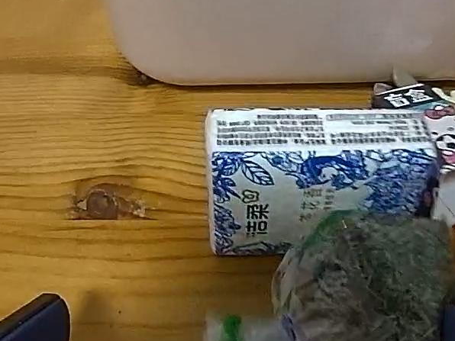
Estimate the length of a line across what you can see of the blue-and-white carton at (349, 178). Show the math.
True span ~ 6.7 cm
Edge pixels: (209, 182), (437, 177)
Span in the image = sqrt((437 - 209)**2 + (182 - 177)**2) = 228 px
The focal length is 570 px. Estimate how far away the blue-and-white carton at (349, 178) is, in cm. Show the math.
Distance = focal length * true span / span in the image = 570 * 6.7 / 228 = 16.8 cm
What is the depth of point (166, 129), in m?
0.213
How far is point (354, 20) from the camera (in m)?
0.190
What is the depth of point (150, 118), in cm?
21.6
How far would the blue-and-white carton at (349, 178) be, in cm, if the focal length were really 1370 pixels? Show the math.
Distance = focal length * true span / span in the image = 1370 * 6.7 / 228 = 40.3 cm
